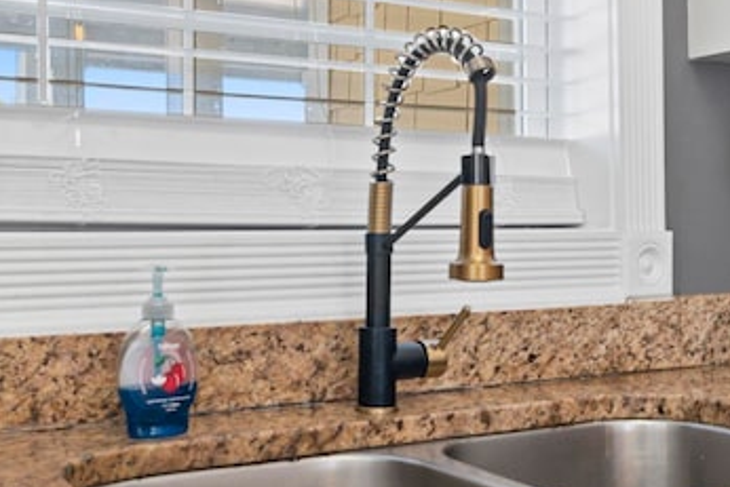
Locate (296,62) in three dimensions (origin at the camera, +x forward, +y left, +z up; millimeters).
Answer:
(1595, 101, 268)

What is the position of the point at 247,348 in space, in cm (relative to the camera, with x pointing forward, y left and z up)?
(142, 15, -14)

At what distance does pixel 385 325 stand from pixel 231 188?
298mm

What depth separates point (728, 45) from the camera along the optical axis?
5.84 feet

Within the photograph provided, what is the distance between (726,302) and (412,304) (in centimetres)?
63

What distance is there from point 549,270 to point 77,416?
0.75 meters

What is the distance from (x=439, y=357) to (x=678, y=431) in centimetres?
35

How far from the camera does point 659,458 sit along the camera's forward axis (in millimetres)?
1473

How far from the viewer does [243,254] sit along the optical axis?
4.71 ft

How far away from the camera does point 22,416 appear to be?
4.22ft

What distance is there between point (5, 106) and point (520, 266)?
773 millimetres

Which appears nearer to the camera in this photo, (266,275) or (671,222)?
(266,275)

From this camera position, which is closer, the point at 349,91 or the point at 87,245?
the point at 87,245

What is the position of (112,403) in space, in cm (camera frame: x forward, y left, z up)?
(134, 31, -20)

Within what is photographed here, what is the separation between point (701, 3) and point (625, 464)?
83 centimetres

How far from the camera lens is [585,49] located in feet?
5.94

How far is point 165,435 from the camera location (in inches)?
49.1

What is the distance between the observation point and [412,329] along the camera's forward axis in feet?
5.07

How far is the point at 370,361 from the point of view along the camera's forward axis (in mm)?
1388

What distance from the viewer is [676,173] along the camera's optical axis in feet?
6.02
